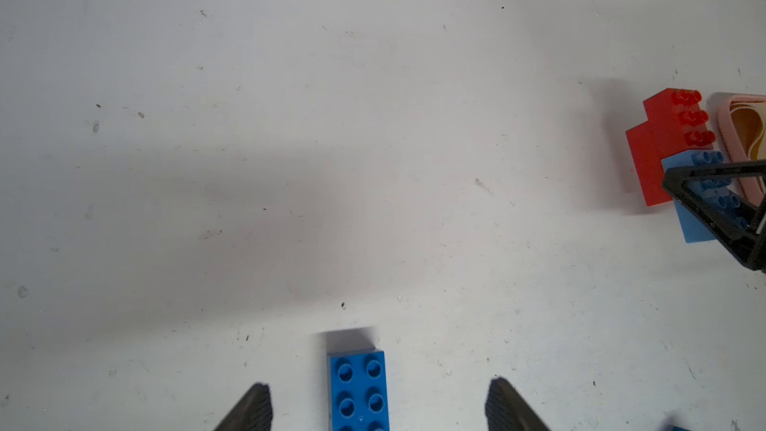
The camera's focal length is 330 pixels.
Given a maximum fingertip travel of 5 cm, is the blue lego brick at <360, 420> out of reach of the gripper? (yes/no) Yes.
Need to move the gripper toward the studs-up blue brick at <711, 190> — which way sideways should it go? Right.
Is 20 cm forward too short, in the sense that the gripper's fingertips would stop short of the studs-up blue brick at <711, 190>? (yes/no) No.
